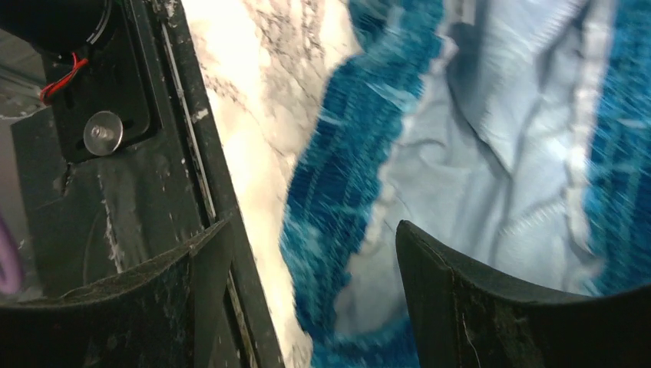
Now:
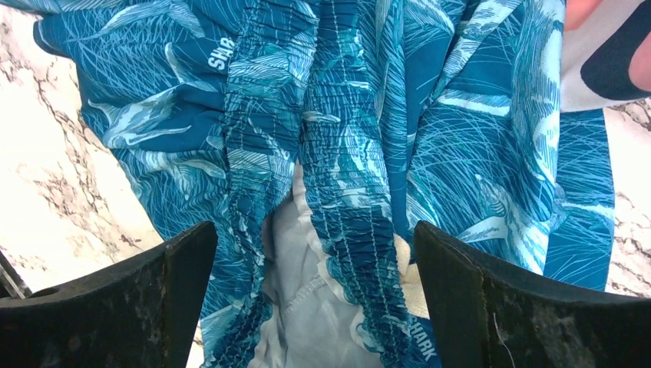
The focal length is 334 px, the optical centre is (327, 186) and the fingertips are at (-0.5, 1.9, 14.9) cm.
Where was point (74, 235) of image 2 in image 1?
[276, 75]
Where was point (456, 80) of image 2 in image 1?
out of view
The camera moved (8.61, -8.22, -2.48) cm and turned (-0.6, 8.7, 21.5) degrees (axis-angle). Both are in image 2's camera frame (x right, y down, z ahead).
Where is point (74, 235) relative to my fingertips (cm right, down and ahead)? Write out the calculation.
Match in image 1: (276, 75)
Lens distortion: small
Without the rotation = (276, 75) rotated by (0.6, -8.7, -21.5) degrees = (183, 104)
Shift in y = 104 − 235 = -131 px
Pixels from centre = 104 − 186 = -82 px
Depth = (focal length × move down − pixels from centre × move ahead) / shift = (334 × (-8.22) − (-82) × (-2.48)) / (-131) = (-2745.48 − 203.36) / (-131) = -2948.84 / (-131) = 22.5 cm
Right of the camera ≈ -17.3 cm
Down from the camera ≈ 3.4 cm
From the fingertips = (right, down, depth) − fingertips = (-17.3, 3.4, 22.5) − (-0.5, 1.9, 14.9) = (-16.8, 1.5, 7.6) cm
Between the fingers? no
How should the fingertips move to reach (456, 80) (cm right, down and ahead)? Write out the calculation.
Match in image 1: out of view, so can't triangulate
Depth ≈ 16.1 cm
Right of the camera = (x − centre x) × depth / focal length = (456 − 327) × 16.1 / 334 = 6.2 cm
Down from the camera = (y − centre y) × depth / focal length = (80 − 186) × 16.1 / 334 = -5.1 cm
From the fingertips = (right, down, depth) − fingertips = (6.2, -5.1, 16.1) − (-0.5, 1.9, 14.9) = (6.7, -7.0, 1.2) cm
Between the fingers? no
